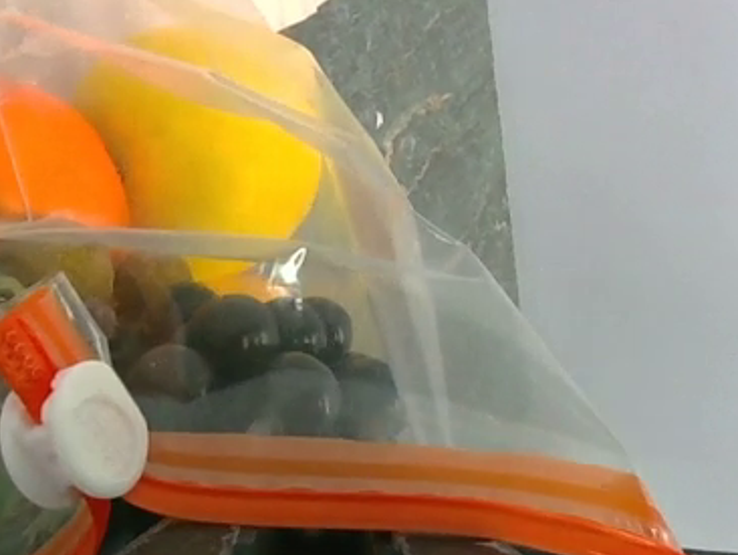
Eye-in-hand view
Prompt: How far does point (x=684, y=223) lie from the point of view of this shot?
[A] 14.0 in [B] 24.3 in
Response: [B] 24.3 in

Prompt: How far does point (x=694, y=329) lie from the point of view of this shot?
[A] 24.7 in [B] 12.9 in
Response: [A] 24.7 in

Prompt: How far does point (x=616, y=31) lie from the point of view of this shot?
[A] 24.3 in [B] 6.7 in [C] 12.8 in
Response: [A] 24.3 in

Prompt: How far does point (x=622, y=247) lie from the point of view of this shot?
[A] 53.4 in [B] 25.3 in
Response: [B] 25.3 in

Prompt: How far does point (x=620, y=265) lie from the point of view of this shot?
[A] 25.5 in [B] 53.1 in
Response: [A] 25.5 in

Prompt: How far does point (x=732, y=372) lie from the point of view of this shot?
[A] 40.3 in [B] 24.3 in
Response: [B] 24.3 in

